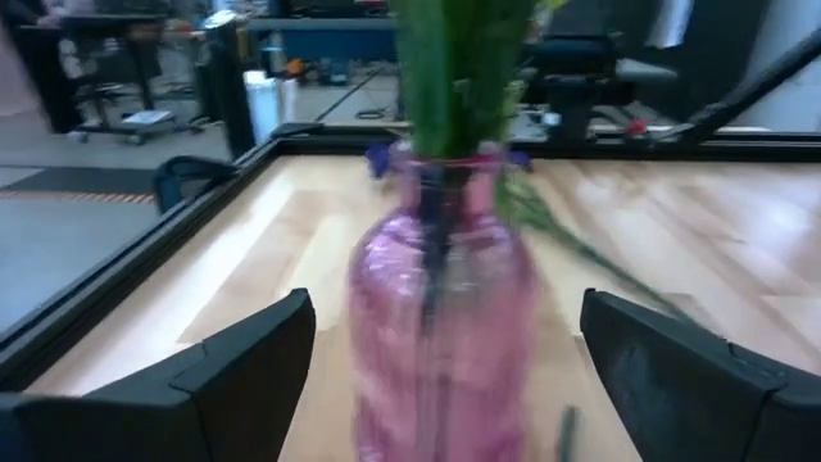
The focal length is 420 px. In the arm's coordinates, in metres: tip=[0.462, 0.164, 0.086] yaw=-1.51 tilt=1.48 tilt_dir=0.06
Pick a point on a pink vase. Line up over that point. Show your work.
Pink vase: at (441, 320)
Going straight down, the gripper lands at: (451, 334)
Error right in the picture ≈ -0.003 m
Error up in the picture ≈ 0.001 m
Picture right, in the arm's axes = (cos(yaw), sin(yaw)) = (cos(-1.51), sin(-1.51)) = (0.061, -0.998)
Picture up, in the arm's axes = (-sin(yaw), cos(yaw)) = (0.998, 0.061)
Move = error right * picture right + error up * picture up = -0.003 * (0.061, -0.998) + 0.001 * (0.998, 0.061) = (0.001, 0.003) m
Goal = tip + move = (0.462, 0.164) + (0.001, 0.003) = (0.463, 0.167) m
Length of the move = sqrt(0.001^2 + 0.003^2) = 0.003 m
Lined up to begin with (within 0.02 m)? 0.003 < 0.02, so yes
